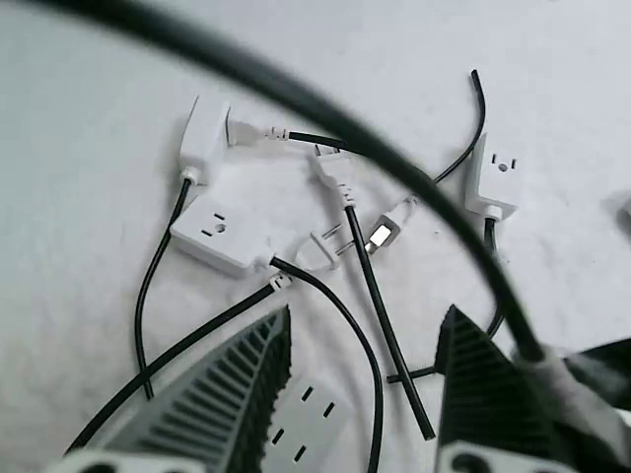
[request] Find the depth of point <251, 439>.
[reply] About 8.8 cm.
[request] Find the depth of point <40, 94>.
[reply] About 31.0 cm.
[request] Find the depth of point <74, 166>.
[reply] About 28.3 cm.
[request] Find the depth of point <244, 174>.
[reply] About 28.2 cm.
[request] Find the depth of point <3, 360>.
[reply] About 22.5 cm.
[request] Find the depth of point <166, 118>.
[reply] About 30.3 cm.
